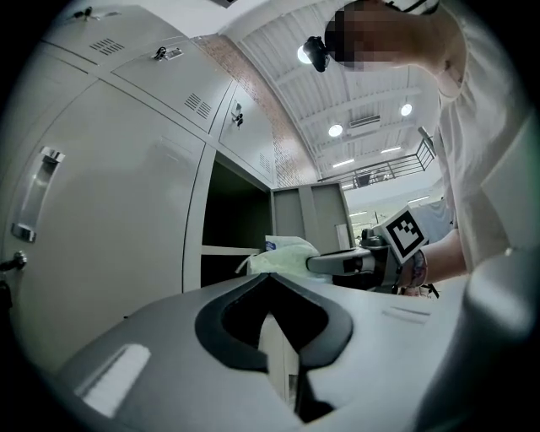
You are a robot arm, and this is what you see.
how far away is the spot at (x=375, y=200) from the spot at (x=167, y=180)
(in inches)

204.7 inches

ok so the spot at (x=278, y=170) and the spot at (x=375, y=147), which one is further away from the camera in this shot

the spot at (x=375, y=147)

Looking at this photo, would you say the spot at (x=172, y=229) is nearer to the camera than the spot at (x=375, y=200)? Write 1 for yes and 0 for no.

1

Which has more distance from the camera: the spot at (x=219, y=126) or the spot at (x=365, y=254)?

the spot at (x=219, y=126)

